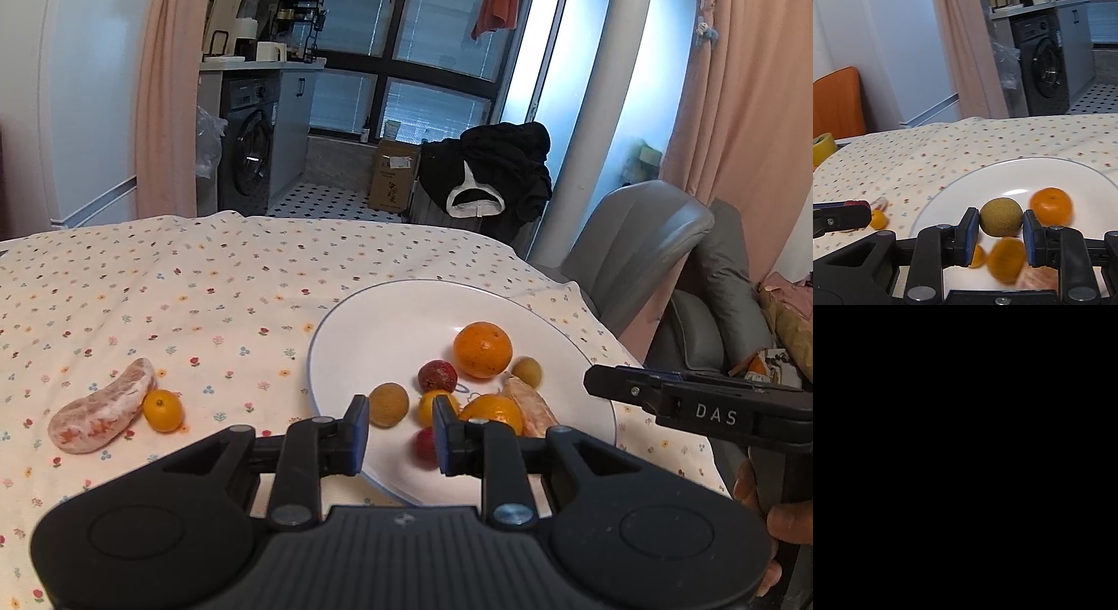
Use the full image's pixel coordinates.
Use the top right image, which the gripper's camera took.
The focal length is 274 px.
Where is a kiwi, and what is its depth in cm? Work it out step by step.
Pixel: (1001, 216)
Opposite edges: (1001, 197), (1001, 237)
Size in pixels = 237 - 197 = 40 px
Actual size ~ 2.1 cm
Depth = focal length * actual size / size in pixels = 274 * 2.1 / 40 = 14.4 cm
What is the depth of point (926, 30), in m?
1.076
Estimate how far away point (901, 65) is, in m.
1.020
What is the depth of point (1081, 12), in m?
2.198
